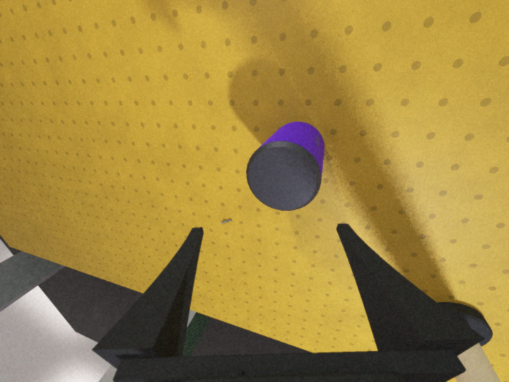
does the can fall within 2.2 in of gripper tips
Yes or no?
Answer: No.
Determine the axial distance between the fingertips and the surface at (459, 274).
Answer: Roughly 2.9 in.
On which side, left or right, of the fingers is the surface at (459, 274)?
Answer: Right.
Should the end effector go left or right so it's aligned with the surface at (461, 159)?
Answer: Right.
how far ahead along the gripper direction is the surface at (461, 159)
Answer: Roughly 4.5 in.
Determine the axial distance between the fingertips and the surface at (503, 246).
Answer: Roughly 2.9 in.
